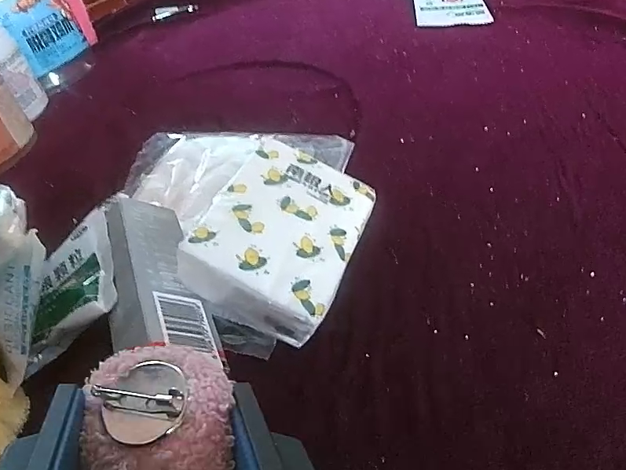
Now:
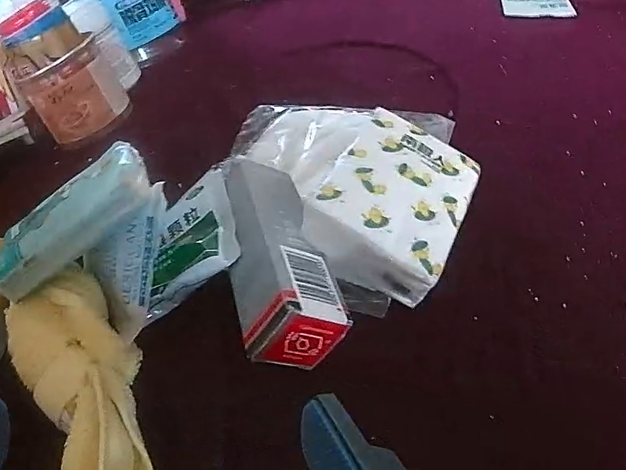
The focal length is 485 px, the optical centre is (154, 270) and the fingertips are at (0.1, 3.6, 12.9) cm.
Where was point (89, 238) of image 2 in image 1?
out of view
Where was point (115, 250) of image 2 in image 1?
out of view
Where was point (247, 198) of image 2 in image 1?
[124, 241]
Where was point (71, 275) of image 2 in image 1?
out of view
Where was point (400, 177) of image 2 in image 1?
[281, 212]
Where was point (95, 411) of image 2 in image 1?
out of view
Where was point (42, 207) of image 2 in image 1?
out of view
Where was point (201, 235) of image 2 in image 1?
[83, 278]
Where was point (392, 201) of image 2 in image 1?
[271, 239]
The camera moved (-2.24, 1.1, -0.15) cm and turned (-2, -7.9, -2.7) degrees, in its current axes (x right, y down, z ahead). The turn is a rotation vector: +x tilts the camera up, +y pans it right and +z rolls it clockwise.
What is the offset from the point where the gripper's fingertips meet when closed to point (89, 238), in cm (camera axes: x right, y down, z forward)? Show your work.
Same point in image 1: out of view, so can't triangulate
Depth by eye ≈ 18.7 cm
Right of the camera = (x - centre x) · depth / focal length = (89 - 154) · 18.7 / 485 = -2.5 cm
Down from the camera = (y - centre y) · depth / focal length = (238 - 270) · 18.7 / 485 = -1.2 cm
Offset = (right, down, depth) - fingertips = (-2.5, -1.2, 18.7) - (0.1, 3.6, 12.9) = (-2.6, -4.8, 5.8) cm
Between the fingers? no
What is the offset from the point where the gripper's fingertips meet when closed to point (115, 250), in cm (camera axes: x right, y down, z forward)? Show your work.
Same point in image 1: out of view, so can't triangulate
Depth by eye ≈ 20.0 cm
Right of the camera = (x - centre x) · depth / focal length = (115 - 154) · 20.0 / 485 = -1.6 cm
Down from the camera = (y - centre y) · depth / focal length = (250 - 270) · 20.0 / 485 = -0.8 cm
Offset = (right, down, depth) - fingertips = (-1.6, -0.8, 20.0) - (0.1, 3.6, 12.9) = (-1.7, -4.4, 7.1) cm
Between the fingers? no
